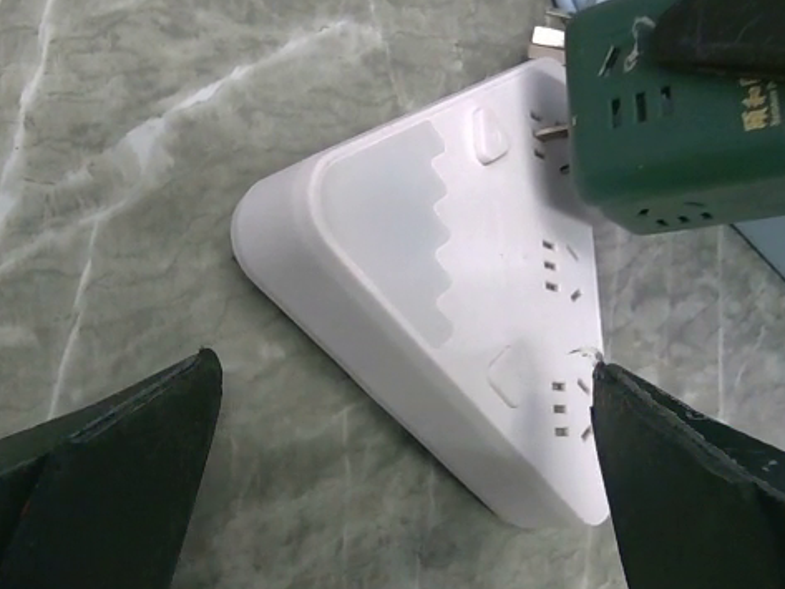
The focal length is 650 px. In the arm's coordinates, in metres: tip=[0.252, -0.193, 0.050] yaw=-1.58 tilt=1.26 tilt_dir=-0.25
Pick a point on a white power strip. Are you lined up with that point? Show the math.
White power strip: pixel (399, 276)
Where the gripper would land if it went straight down: (382, 378)
Error right in the picture ≈ -0.005 m (as if seen from straight overhead; perspective puts the point's pixel right of the landing spot)
Error up in the picture ≈ 0.020 m
Picture right, in the arm's axes = (cos(yaw), sin(yaw)) = (cos(-1.58), sin(-1.58)) = (-0.009, -1.000)
Picture up, in the arm's axes = (-sin(yaw), cos(yaw)) = (1.000, -0.009)
Move = error right × picture right + error up × picture up = -0.005 × (-0.009, -1.000) + 0.020 × (1.000, -0.009) = (0.020, 0.005) m
New position = tip + move = (0.252, -0.193) + (0.020, 0.005) = (0.272, -0.188) m
Distance to move = √(0.020² + 0.005²) = 0.021 m
Lined up (within 0.02 m)? 0.021 ≥ 0.02, so no
